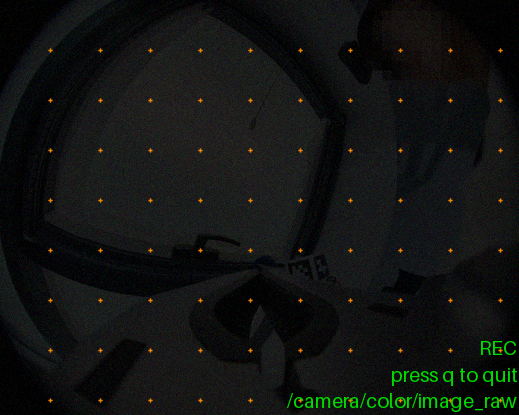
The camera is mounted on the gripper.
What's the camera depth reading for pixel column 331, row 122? Maybe 0.485 m.
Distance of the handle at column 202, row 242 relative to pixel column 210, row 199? It's about 0.109 m.
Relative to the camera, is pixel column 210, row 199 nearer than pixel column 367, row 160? yep
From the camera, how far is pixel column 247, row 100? Depth: 0.288 m.
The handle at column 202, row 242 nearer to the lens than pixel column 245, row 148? yep
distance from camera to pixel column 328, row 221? Somewhere near 0.483 m.
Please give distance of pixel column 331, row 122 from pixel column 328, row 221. ~0.489 m
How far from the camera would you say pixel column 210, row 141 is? That's 0.266 m.
